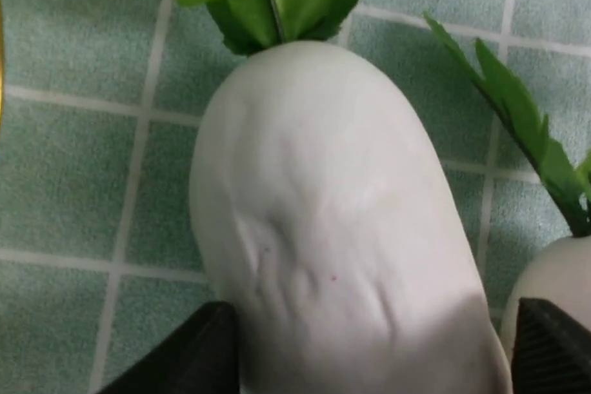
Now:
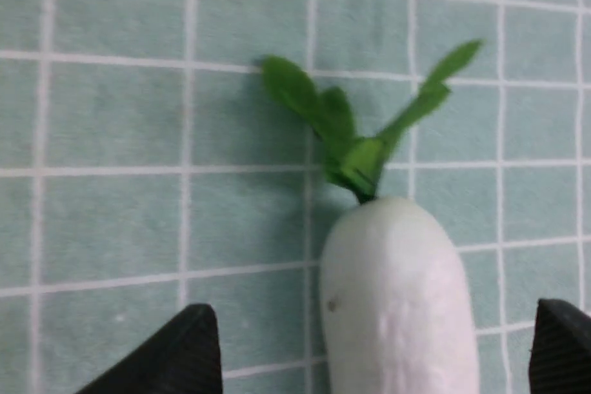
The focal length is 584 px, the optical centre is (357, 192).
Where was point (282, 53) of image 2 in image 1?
[469, 6]
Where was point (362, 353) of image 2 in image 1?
out of view
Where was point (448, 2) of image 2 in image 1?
out of view
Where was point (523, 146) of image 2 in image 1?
out of view
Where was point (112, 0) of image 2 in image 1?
out of view
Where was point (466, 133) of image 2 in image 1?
out of view
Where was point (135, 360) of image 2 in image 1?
on the gripper
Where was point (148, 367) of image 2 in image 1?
on the gripper
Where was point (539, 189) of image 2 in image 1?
out of view
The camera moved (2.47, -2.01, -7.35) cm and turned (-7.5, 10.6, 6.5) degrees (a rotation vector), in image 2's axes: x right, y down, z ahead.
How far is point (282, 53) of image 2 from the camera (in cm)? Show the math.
Same point in image 1: (469, 6)
Lens distortion: small
Corrected for the turn = (469, 6) rotated by (7.5, -10.6, -6.5) degrees = (336, -85)
Shift in y = -85 − 53 = -138 px
Pixels from centre = -85 − 192 = -277 px
Depth = (focal length × move down − pixels from centre × move ahead) ÷ shift = (584 × (-2.01) − (-277) × (-7.35)) ÷ (-138) = (-1173.84 − 2035.95) ÷ (-138) = -3209.79 ÷ (-138) = 23.3 cm
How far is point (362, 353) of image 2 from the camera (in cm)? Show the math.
Same point in image 1: out of view, so can't triangulate
Depth by eye ≈ 20.5 cm
